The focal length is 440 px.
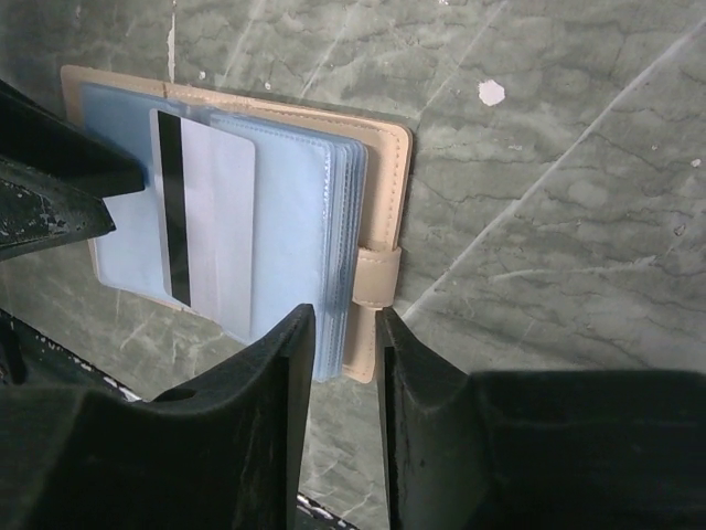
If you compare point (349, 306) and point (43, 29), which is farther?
point (43, 29)

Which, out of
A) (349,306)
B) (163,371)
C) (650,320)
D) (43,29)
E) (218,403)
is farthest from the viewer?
(163,371)

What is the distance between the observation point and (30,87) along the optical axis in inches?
7.88

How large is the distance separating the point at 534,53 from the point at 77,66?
182 mm

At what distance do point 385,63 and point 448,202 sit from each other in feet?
0.155

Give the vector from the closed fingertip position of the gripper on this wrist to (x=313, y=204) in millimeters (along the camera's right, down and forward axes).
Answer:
(-12, -35, -9)

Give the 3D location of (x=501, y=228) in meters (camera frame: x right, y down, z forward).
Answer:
(0.044, -0.011, 0.137)

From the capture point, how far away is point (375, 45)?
13.1 centimetres

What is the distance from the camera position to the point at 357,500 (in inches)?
8.76

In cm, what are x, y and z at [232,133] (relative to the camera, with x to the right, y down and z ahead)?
(-4.4, -4.4, 14.8)

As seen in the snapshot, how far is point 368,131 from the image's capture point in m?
0.138

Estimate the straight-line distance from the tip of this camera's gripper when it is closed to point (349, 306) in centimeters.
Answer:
1.0

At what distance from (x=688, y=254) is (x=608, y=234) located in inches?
0.82

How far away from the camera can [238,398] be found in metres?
0.072

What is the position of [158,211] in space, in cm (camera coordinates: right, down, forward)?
(-8.7, -2.2, 18.4)

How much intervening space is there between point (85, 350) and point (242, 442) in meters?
0.270

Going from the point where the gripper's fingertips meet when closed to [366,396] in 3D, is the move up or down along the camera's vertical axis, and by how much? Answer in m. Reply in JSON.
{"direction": "down", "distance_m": 0.042}

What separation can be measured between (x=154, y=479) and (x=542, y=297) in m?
0.126

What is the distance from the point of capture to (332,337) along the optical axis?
0.161 meters

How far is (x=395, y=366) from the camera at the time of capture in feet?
0.298

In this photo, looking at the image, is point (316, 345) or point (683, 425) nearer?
point (683, 425)

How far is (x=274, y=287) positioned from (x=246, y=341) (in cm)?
3.5

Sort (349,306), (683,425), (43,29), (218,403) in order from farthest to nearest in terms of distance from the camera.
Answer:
(43,29) → (349,306) → (218,403) → (683,425)

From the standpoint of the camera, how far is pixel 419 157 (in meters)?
0.139

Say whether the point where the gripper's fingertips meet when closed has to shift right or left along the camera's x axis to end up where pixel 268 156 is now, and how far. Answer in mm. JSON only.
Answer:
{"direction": "left", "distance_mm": 28}

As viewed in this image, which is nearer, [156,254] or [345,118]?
[345,118]

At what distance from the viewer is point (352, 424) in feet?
0.659
